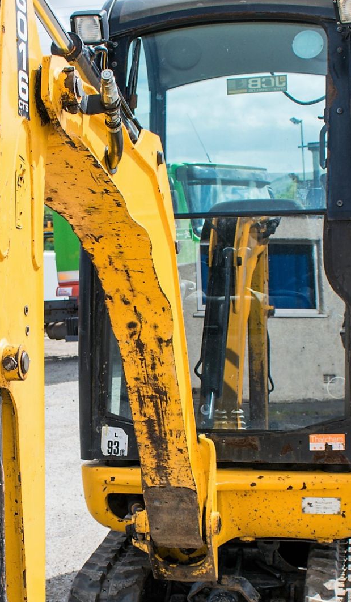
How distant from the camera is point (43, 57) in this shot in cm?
243

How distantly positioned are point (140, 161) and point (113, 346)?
1252 millimetres

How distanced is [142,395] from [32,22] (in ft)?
4.76

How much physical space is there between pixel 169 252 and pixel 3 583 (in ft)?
5.17

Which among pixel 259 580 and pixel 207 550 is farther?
pixel 259 580

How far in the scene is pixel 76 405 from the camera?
12.0 metres

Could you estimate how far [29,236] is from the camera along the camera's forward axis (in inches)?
90.0

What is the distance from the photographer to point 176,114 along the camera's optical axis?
433 centimetres

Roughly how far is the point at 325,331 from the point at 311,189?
24.2 inches

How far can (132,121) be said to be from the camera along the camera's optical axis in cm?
315

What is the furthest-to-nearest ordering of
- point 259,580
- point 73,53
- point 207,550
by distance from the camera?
point 259,580
point 207,550
point 73,53

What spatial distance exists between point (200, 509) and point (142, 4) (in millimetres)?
2238

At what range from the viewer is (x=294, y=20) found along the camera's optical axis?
4.04 metres

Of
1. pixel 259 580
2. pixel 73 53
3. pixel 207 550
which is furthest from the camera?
pixel 259 580

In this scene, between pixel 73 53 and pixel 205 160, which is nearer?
pixel 73 53

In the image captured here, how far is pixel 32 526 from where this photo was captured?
2.22 metres

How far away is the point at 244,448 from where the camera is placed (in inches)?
157

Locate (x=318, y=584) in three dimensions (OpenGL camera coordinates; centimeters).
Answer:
(63, -125, -391)

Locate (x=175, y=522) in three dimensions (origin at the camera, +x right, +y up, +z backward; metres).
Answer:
(0.00, -0.88, -3.57)

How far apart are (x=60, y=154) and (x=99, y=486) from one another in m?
1.95

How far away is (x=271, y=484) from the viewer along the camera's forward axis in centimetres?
388

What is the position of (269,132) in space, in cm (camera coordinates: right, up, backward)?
(42, 75, -417)
